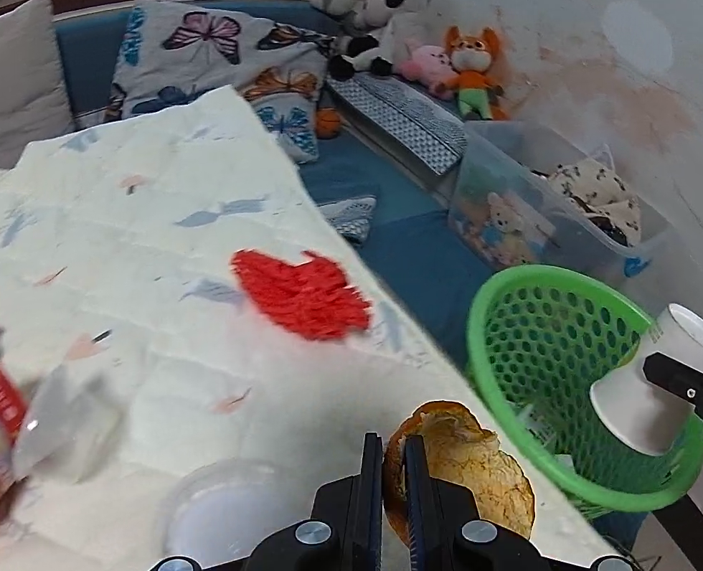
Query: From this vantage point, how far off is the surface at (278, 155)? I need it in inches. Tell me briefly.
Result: The z-distance from the camera to the surface at (278, 155) is 18.3 inches.
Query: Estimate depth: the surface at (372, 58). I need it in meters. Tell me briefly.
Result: The surface at (372, 58) has a depth from the camera of 1.160 meters.
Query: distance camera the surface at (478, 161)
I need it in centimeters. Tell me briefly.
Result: Looking through the camera, the surface at (478, 161) is about 86.1 centimeters away.
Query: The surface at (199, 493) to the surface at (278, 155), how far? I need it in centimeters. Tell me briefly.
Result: Going straight from the surface at (199, 493) to the surface at (278, 155) covers 35.7 centimeters.
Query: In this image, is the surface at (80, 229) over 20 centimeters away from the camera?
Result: Yep
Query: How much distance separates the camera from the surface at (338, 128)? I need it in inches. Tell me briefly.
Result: The distance between the lens and the surface at (338, 128) is 48.8 inches.
